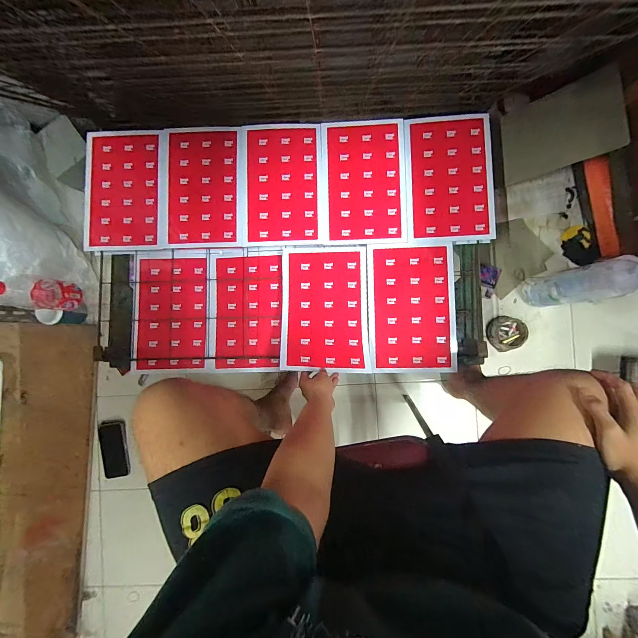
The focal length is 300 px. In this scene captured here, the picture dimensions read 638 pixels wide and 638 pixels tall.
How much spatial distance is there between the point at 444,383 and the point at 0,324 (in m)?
1.52

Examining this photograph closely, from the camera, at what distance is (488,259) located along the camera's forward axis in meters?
0.92

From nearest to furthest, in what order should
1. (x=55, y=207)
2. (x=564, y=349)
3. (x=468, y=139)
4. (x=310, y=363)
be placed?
(x=310, y=363) → (x=468, y=139) → (x=564, y=349) → (x=55, y=207)

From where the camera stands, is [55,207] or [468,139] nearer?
[468,139]

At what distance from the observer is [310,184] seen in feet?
2.61

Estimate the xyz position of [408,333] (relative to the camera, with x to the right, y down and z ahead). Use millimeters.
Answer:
(227, 38, 759)

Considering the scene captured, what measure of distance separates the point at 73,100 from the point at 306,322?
83.6 centimetres

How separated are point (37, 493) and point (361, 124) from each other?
62.33 inches

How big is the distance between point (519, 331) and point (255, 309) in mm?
776

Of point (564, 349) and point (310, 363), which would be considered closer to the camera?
point (310, 363)

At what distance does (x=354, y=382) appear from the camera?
3.082 ft

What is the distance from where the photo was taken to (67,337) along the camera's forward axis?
3.408 feet

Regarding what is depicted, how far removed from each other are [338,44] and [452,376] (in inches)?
37.11

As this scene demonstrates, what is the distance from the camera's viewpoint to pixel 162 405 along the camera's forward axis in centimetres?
42.2

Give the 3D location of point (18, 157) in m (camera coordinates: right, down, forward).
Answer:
(-0.993, -0.535, 0.989)

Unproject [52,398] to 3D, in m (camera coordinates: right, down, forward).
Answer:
(-0.946, 0.284, 1.063)

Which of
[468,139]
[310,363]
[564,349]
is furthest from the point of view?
[564,349]

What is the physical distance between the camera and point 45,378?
1051 mm

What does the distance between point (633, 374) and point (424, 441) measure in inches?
28.66

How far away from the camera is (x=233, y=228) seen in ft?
2.63

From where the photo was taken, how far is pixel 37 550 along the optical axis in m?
1.05

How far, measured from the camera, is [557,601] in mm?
350

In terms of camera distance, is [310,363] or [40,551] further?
[40,551]
